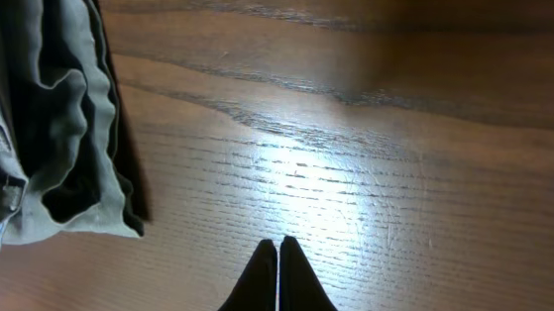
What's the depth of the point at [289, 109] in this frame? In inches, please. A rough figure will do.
5 inches
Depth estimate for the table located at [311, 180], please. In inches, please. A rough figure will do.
6 inches
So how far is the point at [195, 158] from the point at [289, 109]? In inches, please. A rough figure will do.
2 inches
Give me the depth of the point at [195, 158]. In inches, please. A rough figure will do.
6 inches
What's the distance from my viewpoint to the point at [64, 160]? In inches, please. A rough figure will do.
6 inches
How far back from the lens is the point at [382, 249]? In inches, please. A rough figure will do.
6 inches
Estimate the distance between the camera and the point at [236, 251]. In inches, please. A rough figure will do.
7 inches
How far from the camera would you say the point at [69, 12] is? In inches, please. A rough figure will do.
5 inches
